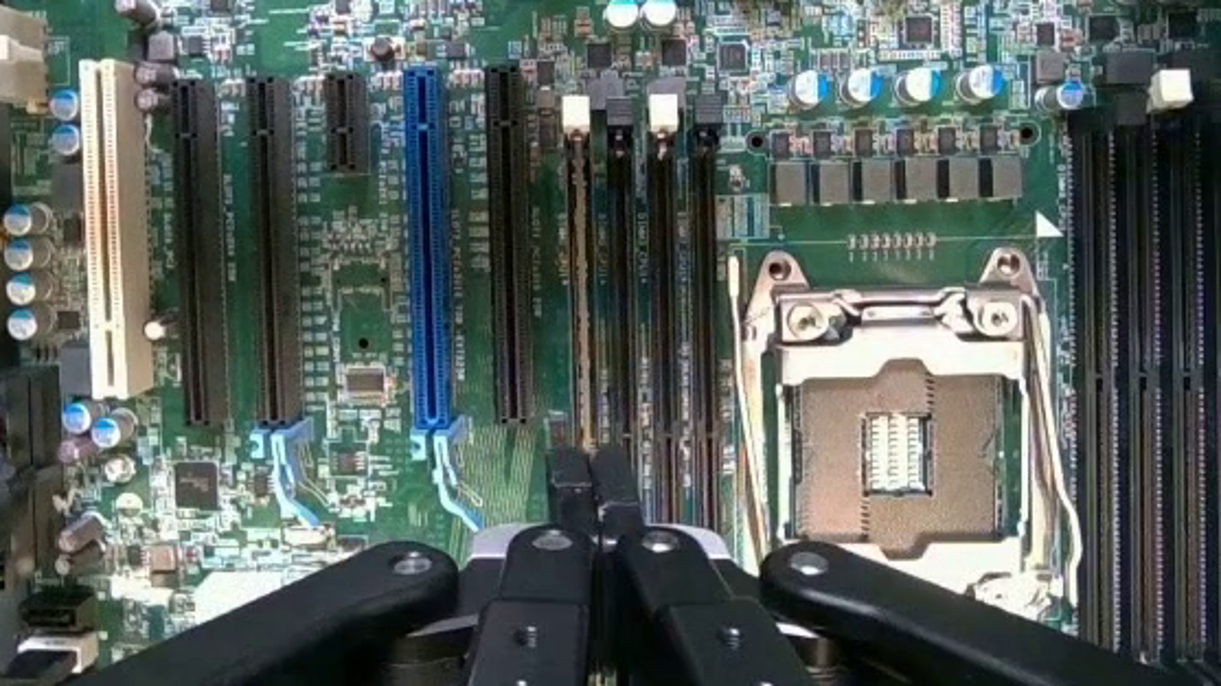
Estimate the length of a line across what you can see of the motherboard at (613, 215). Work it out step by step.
True size ≈ 27.2 cm
Opposite edges: (16, 232), (1092, 203)
Size in pixels = √((1092 − 16)² + (232 − 203)²) = 1076 px
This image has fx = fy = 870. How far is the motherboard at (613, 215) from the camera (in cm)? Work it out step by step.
Depth = focal length × true size ÷ size in pixels = 870 × 27.2 ÷ 1076 = 22.0 cm
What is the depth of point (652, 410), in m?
0.219
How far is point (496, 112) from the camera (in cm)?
21.5
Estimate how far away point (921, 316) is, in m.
0.211
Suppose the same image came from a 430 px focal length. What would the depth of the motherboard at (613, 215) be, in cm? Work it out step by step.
Depth = focal length × true size ÷ size in pixels = 430 × 27.2 ÷ 1076 = 10.9 cm
